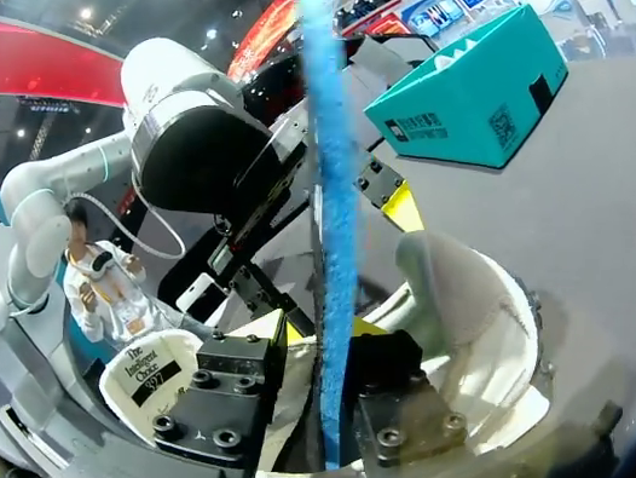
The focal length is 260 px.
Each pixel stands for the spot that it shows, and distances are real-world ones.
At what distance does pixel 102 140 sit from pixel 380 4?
7.723 metres

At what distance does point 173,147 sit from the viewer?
0.105 m

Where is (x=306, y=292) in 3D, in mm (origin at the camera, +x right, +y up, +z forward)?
(-18, -87, 415)

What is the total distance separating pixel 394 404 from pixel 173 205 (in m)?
0.144

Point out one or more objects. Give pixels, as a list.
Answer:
- insole (325, 242)

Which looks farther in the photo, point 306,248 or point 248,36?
point 248,36

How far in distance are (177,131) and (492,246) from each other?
25.6cm

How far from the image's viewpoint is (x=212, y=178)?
0.142 meters

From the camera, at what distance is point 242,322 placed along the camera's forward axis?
0.507 metres

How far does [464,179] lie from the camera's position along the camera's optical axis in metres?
0.307

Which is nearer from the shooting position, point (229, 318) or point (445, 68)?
point (445, 68)

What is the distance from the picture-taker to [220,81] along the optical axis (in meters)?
0.175

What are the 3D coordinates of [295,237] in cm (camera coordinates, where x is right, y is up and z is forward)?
(-6.3, 0.4, 72.6)

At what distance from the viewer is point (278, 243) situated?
2.652ft

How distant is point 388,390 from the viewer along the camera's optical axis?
0.066 metres

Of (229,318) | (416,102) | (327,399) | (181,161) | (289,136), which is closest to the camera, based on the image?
(327,399)

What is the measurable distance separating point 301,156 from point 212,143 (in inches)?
2.21

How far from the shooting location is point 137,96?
16.8cm
